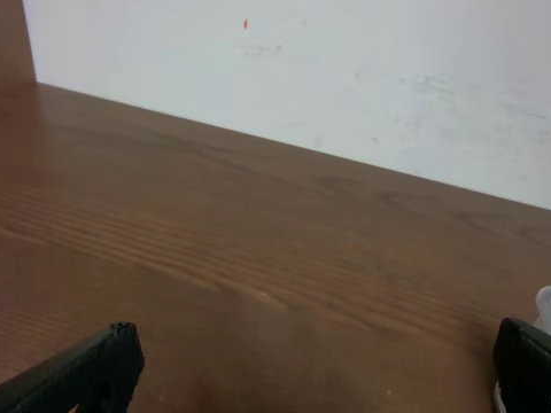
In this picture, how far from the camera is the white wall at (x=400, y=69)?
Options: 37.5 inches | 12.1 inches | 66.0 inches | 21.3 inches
21.3 inches
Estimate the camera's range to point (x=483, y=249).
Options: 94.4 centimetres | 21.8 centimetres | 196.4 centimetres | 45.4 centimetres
45.4 centimetres
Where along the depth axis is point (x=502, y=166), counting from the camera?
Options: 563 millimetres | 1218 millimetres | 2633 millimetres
563 millimetres
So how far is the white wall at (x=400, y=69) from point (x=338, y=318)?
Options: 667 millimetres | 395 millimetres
395 millimetres
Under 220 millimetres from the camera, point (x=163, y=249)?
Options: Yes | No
No
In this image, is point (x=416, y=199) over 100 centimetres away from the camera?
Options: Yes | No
No
